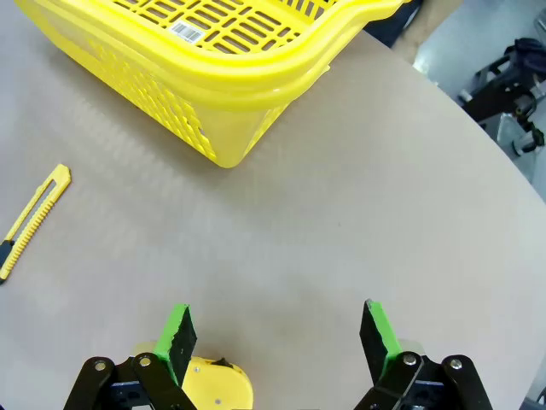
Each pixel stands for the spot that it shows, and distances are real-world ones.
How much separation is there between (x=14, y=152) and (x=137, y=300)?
20.9 centimetres

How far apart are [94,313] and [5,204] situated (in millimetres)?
150

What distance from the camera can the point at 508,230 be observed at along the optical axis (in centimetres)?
29.8

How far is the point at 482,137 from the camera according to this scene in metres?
0.316

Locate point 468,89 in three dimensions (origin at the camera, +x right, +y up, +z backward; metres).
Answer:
(1.226, 0.775, -1.558)

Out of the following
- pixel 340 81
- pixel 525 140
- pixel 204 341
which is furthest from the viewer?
pixel 525 140

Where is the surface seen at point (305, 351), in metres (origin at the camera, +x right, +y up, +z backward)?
(0.027, -0.117, -0.243)

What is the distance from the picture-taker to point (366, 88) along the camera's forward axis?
301 mm

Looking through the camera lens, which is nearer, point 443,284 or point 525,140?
point 443,284

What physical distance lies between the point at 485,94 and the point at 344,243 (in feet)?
5.106

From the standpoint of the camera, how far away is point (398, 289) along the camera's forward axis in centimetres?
26.4

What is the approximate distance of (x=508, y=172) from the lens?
0.315 m

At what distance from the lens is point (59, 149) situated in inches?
9.64

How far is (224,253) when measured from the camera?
249 millimetres

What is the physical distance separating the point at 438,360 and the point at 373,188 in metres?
0.189

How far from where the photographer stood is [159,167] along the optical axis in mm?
255

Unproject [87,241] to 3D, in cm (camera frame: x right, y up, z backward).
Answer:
(-16.1, -2.5, -23.4)

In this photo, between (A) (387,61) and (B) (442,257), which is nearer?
(B) (442,257)

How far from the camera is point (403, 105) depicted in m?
0.304

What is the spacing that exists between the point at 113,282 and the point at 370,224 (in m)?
0.231

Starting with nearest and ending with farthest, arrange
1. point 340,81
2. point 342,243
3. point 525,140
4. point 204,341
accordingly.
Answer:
point 204,341 → point 342,243 → point 340,81 → point 525,140

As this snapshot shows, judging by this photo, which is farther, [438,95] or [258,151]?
[438,95]

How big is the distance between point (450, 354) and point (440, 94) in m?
0.295
